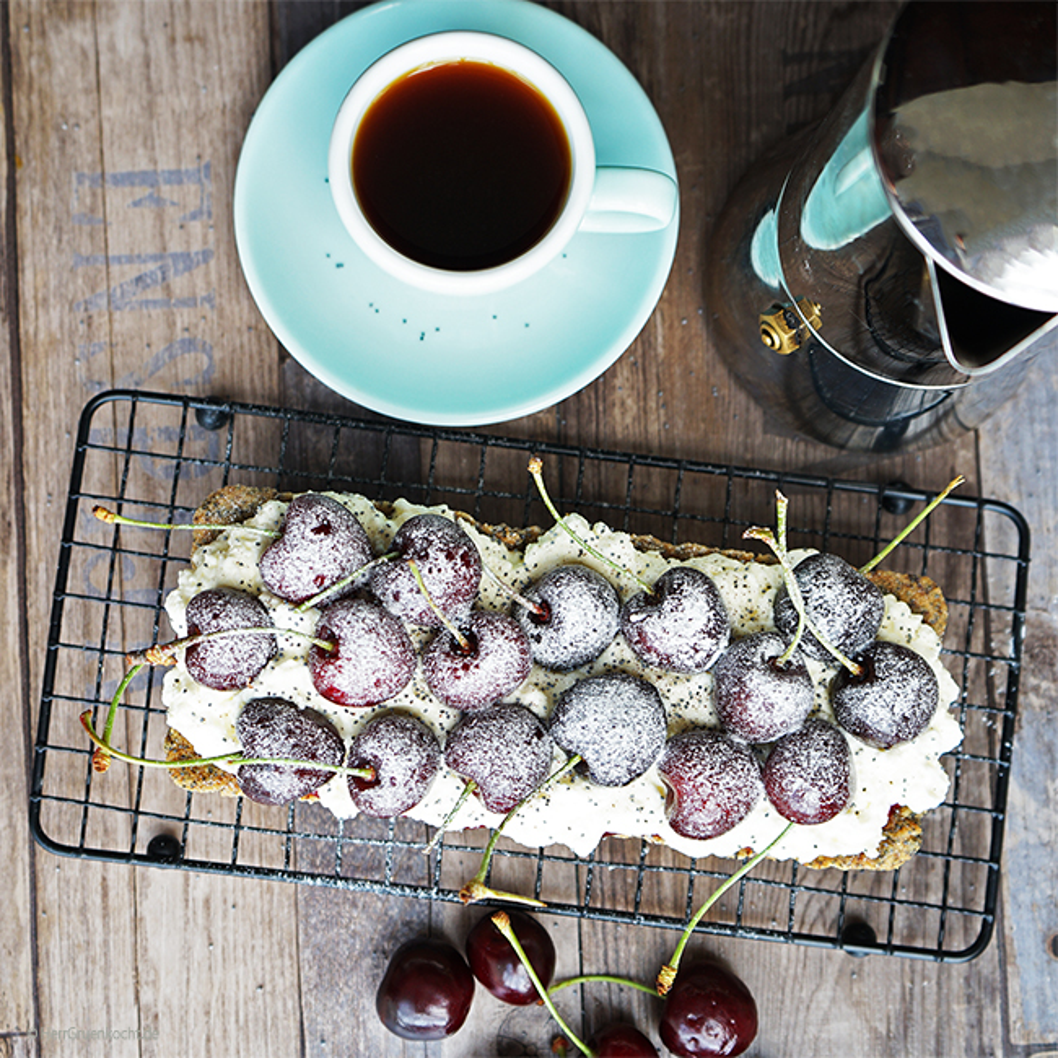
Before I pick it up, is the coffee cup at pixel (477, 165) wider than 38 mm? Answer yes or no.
Yes.
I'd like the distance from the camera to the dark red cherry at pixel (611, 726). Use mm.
364
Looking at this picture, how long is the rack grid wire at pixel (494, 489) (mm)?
270
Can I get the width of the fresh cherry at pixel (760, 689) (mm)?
26
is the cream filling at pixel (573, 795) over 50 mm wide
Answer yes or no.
Yes.
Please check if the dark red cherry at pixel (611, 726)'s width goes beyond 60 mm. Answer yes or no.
No.
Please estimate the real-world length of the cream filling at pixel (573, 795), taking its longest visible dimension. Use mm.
200
